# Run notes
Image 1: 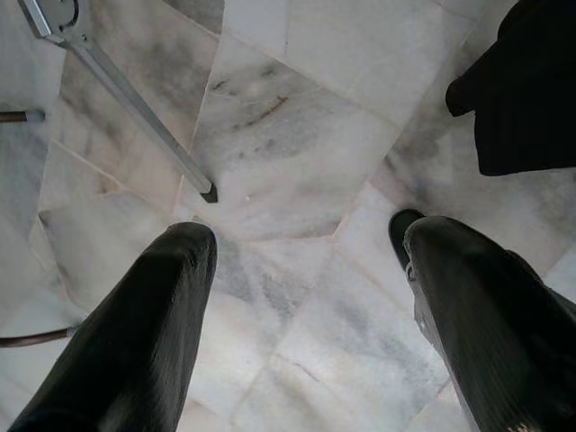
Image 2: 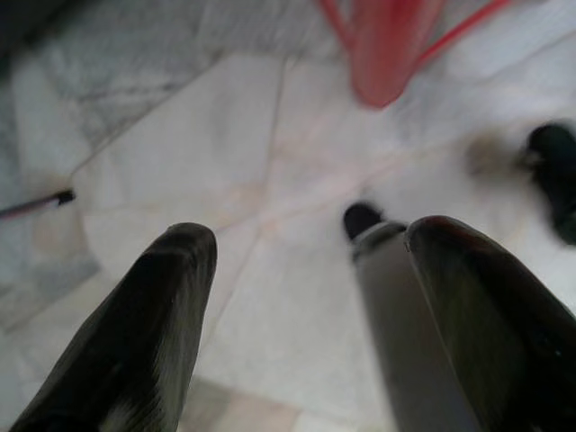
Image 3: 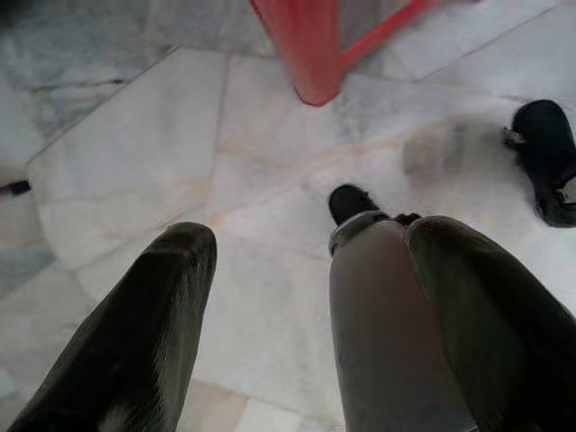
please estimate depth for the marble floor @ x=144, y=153 66.9 centimeters or so.
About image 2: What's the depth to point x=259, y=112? It's 63.8 centimeters away.
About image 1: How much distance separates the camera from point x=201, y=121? The camera is 67.2 centimeters from point x=201, y=121.
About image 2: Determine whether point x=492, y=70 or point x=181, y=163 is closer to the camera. The nearer one is point x=492, y=70.
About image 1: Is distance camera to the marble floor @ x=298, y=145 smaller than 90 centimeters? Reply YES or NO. YES
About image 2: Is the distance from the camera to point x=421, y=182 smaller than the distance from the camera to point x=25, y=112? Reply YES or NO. YES
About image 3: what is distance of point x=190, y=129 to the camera 64.8 centimeters, roughly.
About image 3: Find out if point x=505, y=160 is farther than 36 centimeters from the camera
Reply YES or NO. YES
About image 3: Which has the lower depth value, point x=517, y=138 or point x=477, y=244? It's point x=477, y=244.
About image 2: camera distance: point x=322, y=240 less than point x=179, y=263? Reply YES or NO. NO
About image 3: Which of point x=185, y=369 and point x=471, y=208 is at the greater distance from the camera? Point x=471, y=208, by depth.
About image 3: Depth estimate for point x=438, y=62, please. I'd estimate 57.3 centimeters.
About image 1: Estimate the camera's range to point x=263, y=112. 64.2 centimeters or so.
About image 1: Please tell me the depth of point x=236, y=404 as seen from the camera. Somewhere near 74.3 centimeters.
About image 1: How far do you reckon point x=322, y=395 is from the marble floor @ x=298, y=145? Approximately 47.6 centimeters.
